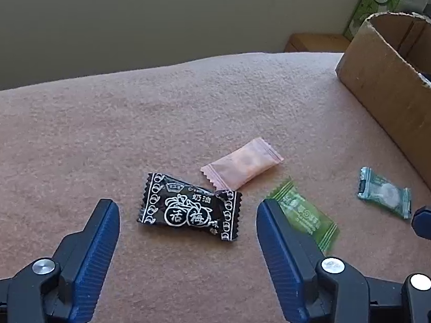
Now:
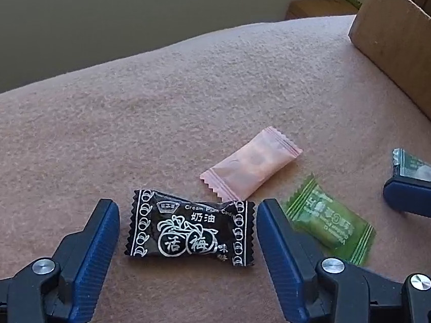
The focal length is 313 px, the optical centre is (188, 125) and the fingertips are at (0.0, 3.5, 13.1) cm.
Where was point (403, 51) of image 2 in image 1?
[379, 87]
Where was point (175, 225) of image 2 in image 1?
[179, 201]
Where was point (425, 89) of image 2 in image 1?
[395, 120]
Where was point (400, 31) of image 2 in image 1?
[378, 70]
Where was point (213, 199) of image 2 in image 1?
[210, 187]
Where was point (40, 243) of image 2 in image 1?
[66, 207]
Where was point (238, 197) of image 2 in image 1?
[229, 187]
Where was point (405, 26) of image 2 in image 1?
[382, 66]
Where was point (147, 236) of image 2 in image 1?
[156, 209]
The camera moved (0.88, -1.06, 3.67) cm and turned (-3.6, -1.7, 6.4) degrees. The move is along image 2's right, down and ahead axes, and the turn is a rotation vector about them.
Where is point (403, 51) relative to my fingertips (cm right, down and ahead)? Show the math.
Same point in image 1: (379, 87)
Lens distortion: too large to triangulate
Estimated depth: about 16.8 cm
Right of the camera: about 14.2 cm
Down from the camera: about -4.9 cm
Offset = (right, down, depth) - fingertips = (14.2, -4.9, 16.8) - (0.0, 3.5, 13.1) = (14.2, -8.4, 3.7) cm
Would the fingertips close on that exact spot? no
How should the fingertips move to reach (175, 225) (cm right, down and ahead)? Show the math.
Same point in image 1: (179, 201)
Lens distortion: small
Without the rotation = (179, 201) rotated by (3.6, 1.7, -6.4) degrees = (196, 181)
Disparity in y = 181 - 225 = -44 px
Pixels from centre = 181 - 125 = 56 px
Depth = (focal length * move down - pixels from centre * move ahead) / disparity = (313 * (-1.06) - 56 * 3.67) / (-44) = (-331.78 - 205.52) / (-44) = -537.3 / (-44) = 12.2 cm
Right of the camera = (x - centre x) * depth / focal length = (175 - 188) * 12.2 / 313 = -0.5 cm
Down from the camera = (y - centre y) * depth / focal length = (225 - 125) * 12.2 / 313 = 3.9 cm
Offset = (right, down, depth) - fingertips = (-0.5, 3.9, 12.2) - (0.0, 3.5, 13.1) = (-0.5, 0.4, -0.9) cm
Would the fingertips close on that exact spot? yes
